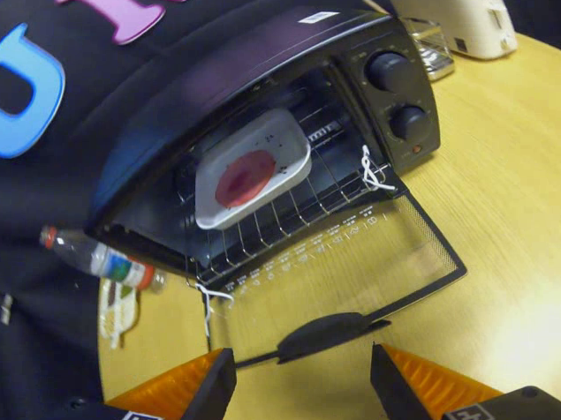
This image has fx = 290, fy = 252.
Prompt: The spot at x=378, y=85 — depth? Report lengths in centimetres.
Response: I'd say 18.3 centimetres.

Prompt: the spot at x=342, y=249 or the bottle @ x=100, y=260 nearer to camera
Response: The spot at x=342, y=249 sits closer.

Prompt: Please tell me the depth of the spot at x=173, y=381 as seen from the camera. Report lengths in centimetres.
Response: 9.4 centimetres or so.

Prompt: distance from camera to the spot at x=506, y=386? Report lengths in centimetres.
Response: Around 13.3 centimetres.

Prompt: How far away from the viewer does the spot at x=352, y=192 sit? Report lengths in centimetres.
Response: Maybe 25.2 centimetres.

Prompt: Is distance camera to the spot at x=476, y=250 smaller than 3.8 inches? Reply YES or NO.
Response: NO

